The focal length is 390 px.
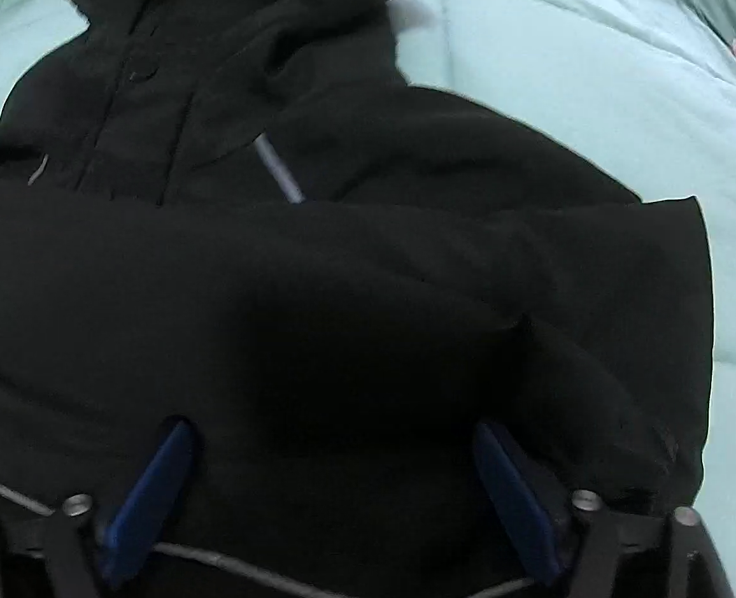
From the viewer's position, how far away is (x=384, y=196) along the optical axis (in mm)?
142

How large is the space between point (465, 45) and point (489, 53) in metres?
0.016

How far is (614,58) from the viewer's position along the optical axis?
21.7 centimetres

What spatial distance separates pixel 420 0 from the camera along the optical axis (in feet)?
0.759

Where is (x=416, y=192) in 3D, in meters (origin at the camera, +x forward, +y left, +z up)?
(0.140, -0.018, 0.039)

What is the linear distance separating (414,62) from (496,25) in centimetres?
9.2

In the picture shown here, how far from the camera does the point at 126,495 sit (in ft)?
0.207

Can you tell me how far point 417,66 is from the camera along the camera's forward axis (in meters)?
0.195

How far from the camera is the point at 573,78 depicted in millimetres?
199

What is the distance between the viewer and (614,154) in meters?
0.176

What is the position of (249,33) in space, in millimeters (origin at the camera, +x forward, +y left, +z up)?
(163, 58, 139)

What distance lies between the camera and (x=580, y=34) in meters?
0.227

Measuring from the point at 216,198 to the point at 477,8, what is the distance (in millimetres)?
248

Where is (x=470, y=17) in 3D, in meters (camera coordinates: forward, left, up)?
(0.223, -0.078, 0.203)

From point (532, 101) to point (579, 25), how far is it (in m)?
0.154

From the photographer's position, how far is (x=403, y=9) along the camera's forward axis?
224mm
